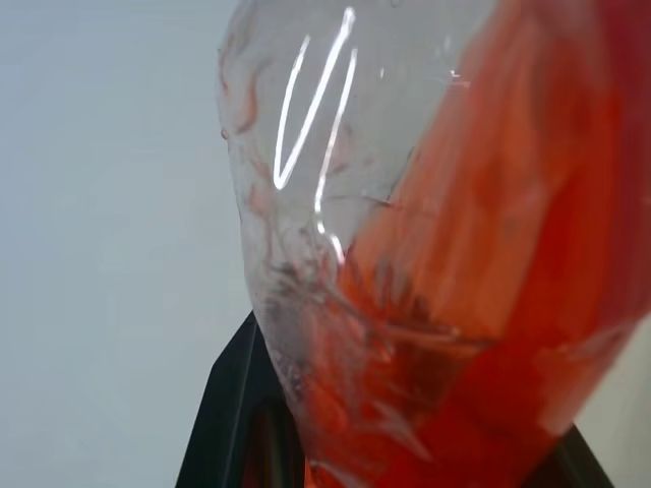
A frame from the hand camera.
Estimate the distance between the camera and point (244, 459). I need it in cm. No need to be exact.

About 6 cm.

Estimate the distance between the camera and point (264, 401). I need it in cm. No need to be exact.

Around 6 cm.

What is the distance between the camera and point (203, 415) in cm? No need to be exact.

It's roughly 6 cm from the lens.

So how far away from us is point (238, 350) in this picture in cm? No need to be exact.

Maybe 7 cm.

How far from the camera would you say point (221, 393) is in cm? No need to be exact.

About 6 cm.

Quick check: how far is point (244, 459) from point (238, 350) in cm? No need to be exact.

Looks like 2 cm.

Tell me the distance from the viewpoint to point (264, 386). I need it in cm. No need to be exact.

Point (264, 386) sits about 6 cm away.

What distance is there between point (203, 415) and point (264, 401) in cm? No need to be exact.

It comes to 1 cm.

